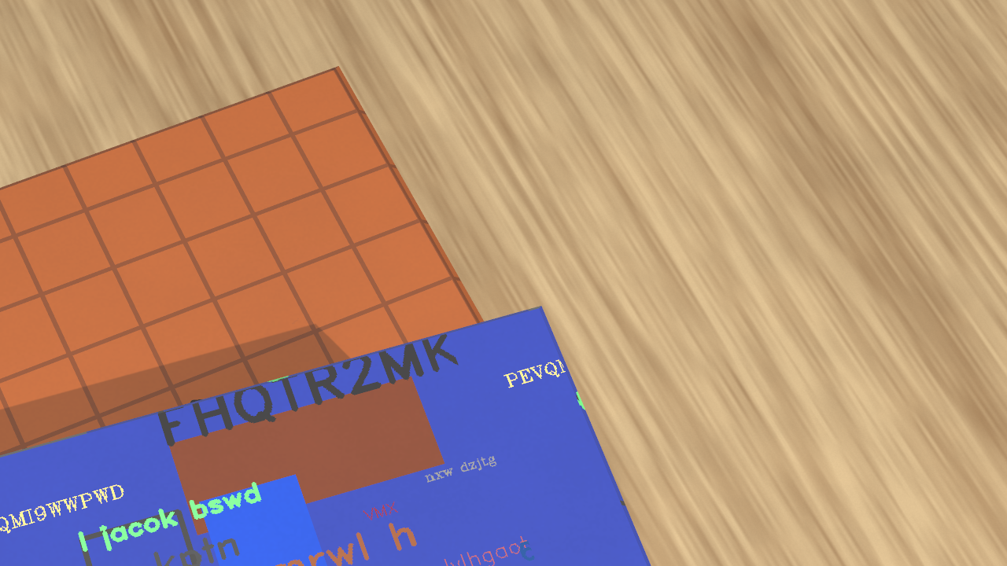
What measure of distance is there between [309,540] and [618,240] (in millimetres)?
920

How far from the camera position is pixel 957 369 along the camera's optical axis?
1254 mm

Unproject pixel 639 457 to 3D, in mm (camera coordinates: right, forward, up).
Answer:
(69, 1217, -88)

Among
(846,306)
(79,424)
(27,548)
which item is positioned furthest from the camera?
(846,306)

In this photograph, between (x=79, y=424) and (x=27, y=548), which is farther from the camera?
(x=79, y=424)

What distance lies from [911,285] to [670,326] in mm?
133

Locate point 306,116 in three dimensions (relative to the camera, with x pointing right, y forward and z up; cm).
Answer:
(-4.2, 51.4, 3.6)

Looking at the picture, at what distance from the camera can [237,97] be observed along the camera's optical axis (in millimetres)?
1323

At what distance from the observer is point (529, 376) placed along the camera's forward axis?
39.1 centimetres

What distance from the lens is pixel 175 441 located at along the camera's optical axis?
38.1cm

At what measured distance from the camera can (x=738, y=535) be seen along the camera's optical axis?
1197 millimetres

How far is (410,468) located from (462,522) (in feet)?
0.041

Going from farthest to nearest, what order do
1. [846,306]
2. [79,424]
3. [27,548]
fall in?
1. [846,306]
2. [79,424]
3. [27,548]

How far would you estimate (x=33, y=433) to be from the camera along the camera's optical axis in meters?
0.470

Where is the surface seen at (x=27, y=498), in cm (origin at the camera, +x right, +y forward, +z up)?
(-7.4, 37.4, -3.4)

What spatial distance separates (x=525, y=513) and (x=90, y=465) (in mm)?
69

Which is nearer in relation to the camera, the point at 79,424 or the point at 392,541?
the point at 392,541

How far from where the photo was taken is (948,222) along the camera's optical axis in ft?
4.277

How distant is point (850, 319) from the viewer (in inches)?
49.89

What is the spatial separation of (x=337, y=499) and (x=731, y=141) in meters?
0.966

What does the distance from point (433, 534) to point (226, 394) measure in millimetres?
41

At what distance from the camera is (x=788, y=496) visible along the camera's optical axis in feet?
3.969
